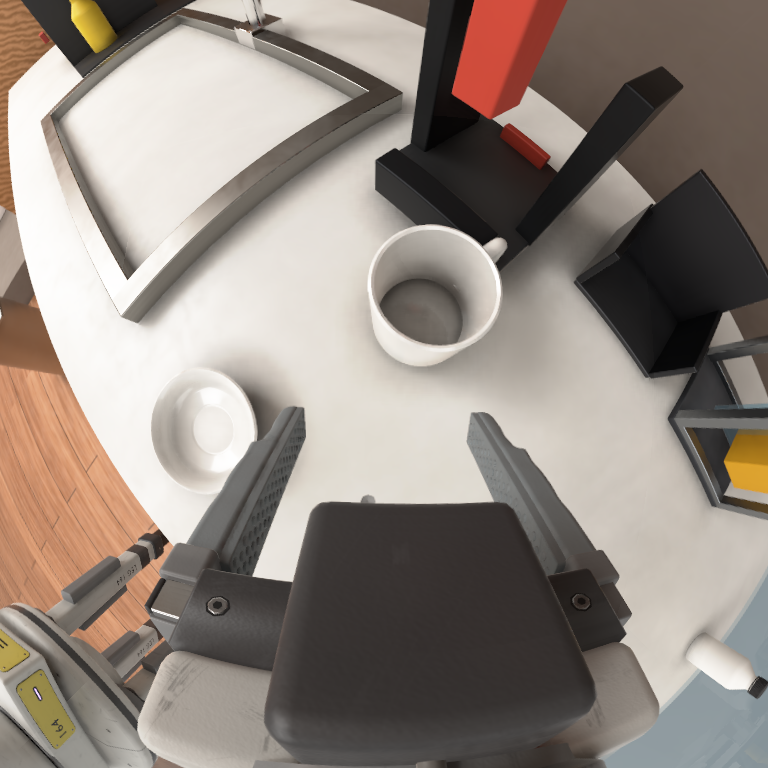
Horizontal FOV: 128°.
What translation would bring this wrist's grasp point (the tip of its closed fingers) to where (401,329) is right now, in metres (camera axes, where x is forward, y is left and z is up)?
(0.135, -0.014, 0.069)

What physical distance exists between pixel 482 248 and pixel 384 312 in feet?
0.372

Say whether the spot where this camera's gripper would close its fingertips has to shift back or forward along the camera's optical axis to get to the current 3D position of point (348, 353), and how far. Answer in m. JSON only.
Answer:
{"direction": "forward", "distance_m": 0.139}

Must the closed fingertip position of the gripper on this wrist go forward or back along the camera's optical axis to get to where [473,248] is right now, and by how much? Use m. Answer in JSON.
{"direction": "forward", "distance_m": 0.054}

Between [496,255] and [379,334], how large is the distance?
11.5cm

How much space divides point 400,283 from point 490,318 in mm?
117

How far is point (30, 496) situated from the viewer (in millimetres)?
1172

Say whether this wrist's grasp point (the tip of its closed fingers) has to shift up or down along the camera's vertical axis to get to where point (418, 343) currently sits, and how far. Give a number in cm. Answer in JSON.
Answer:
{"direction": "up", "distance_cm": 4.5}

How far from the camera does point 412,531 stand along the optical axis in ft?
0.139

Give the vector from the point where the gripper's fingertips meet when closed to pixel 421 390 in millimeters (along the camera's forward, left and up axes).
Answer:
(138, -32, 15)

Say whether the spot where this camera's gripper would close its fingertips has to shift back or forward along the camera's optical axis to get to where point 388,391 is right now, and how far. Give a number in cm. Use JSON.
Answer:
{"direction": "forward", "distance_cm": 13.7}

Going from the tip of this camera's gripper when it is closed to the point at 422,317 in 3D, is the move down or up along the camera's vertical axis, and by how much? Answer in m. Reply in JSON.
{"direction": "up", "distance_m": 0.080}

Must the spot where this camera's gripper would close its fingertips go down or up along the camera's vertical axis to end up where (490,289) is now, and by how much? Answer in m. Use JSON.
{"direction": "up", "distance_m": 0.087}

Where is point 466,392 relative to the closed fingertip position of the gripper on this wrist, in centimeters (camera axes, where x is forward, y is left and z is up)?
(13.9, -7.3, 1.3)

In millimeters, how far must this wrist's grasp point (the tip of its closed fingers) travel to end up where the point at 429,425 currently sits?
142

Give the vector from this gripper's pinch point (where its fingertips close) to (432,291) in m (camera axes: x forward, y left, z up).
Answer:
(0.138, -0.043, 0.105)

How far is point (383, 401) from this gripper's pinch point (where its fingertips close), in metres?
0.136

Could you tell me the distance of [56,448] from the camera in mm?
1204

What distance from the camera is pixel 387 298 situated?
304 mm

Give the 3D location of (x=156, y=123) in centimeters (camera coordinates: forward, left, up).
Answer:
(32.5, 33.7, 38.6)
